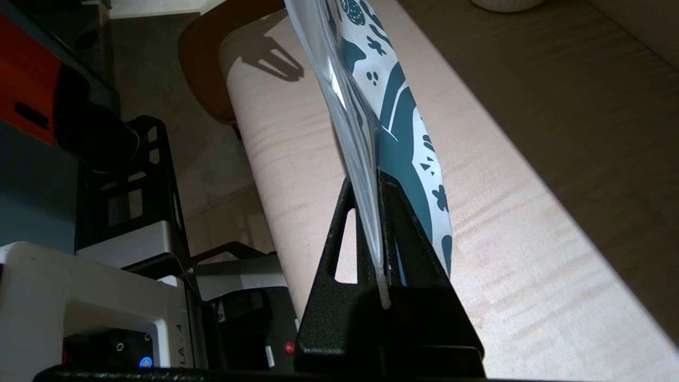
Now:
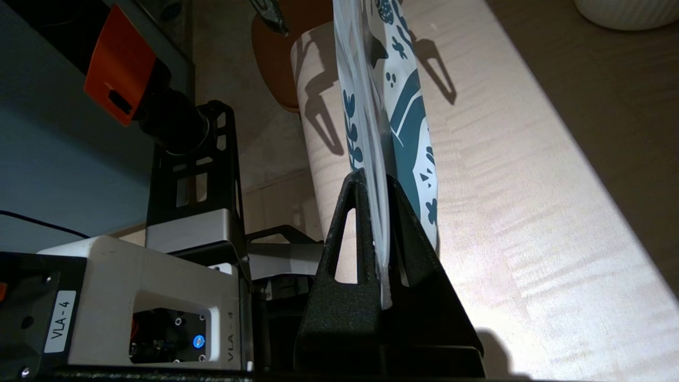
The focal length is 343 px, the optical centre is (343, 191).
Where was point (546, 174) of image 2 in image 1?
[460, 133]
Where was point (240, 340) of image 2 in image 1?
[192, 352]
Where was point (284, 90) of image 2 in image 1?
[218, 105]
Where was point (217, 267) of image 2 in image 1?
[160, 281]
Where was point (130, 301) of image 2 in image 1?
[59, 312]
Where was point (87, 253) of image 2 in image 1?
[3, 259]
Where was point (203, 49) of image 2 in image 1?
[127, 77]
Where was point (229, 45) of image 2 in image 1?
[155, 71]
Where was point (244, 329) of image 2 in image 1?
[196, 342]
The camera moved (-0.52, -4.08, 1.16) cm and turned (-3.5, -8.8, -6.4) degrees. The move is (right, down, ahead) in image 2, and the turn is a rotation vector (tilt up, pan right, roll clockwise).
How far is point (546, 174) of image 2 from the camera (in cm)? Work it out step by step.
In image 1: (460, 133)
Lens distortion: small
Without the rotation = (460, 133) rotated by (3.5, 8.8, 6.4) degrees = (532, 124)
Disparity in y = 124 - 174 = -50 px
Pixels from centre = 124 - 191 = -67 px
Depth = (focal length * move down - pixels from centre * move ahead) / disparity = (343 * (-4.08) - (-67) * 1.16) / (-50) = (-1399.44 - (-77.72)) / (-50) = -1321.72 / (-50) = 26.4 cm
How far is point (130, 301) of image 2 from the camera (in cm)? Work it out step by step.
In image 1: (59, 312)
Lens distortion: small
Without the rotation = (59, 312) rotated by (3.5, 8.8, 6.4) degrees = (133, 252)
Disparity in y = 252 - 301 = -49 px
Pixels from centre = 252 - 191 = 61 px
Depth = (focal length * move down - pixels from centre * move ahead) / disparity = (343 * (-4.08) - 61 * 1.16) / (-49) = (-1399.44 - 70.76) / (-49) = -1470.2 / (-49) = 30.0 cm
